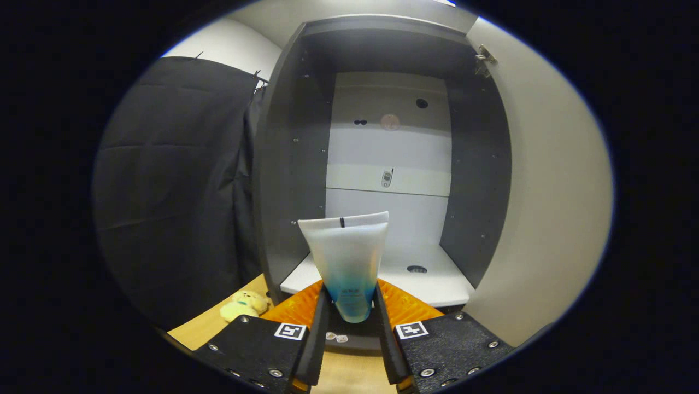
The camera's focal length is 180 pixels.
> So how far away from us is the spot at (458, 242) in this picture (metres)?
Approx. 0.337 m.
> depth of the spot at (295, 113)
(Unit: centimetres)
Approx. 26.8 cm.
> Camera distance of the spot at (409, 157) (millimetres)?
Approx. 444 mm.
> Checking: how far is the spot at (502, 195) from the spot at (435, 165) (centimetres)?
Approx. 25.4 cm.
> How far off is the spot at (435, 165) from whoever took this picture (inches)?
Approx. 17.0 in.
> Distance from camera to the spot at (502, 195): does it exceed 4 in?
Yes.
